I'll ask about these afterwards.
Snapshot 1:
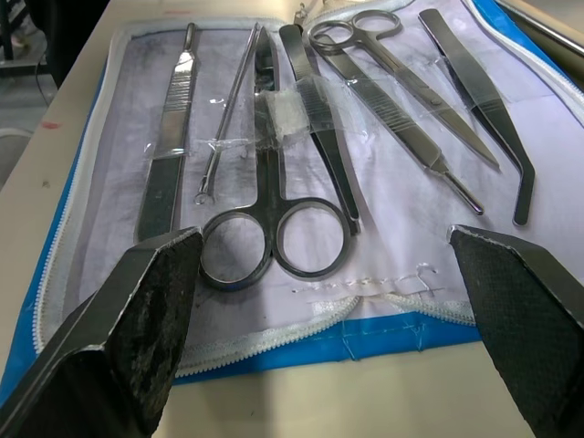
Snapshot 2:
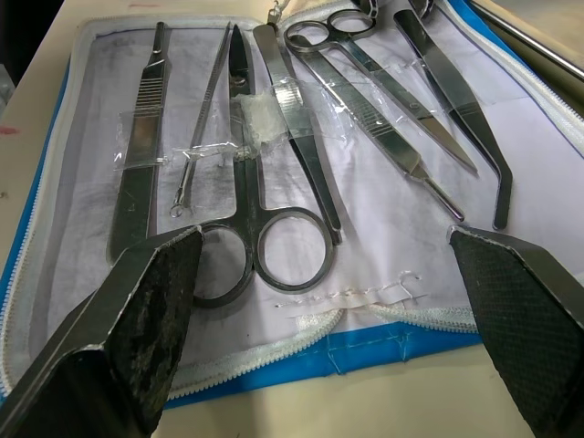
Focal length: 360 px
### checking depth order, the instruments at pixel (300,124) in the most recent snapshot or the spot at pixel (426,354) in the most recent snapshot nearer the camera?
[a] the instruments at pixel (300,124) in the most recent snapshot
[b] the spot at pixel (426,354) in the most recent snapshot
[b]

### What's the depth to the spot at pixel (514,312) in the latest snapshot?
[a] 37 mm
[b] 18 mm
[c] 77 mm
[c]

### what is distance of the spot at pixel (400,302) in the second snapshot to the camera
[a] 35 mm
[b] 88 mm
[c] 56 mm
[b]

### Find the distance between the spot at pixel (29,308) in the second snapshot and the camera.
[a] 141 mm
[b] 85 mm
[b]

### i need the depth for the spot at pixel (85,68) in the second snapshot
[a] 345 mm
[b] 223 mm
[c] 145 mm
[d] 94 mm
[c]

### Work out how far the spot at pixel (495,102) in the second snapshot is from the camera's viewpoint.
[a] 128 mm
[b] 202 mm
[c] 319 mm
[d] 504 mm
[a]

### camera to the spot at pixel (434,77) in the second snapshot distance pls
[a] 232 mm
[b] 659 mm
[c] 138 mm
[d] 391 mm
[c]

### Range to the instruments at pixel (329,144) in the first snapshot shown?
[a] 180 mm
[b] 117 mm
[b]

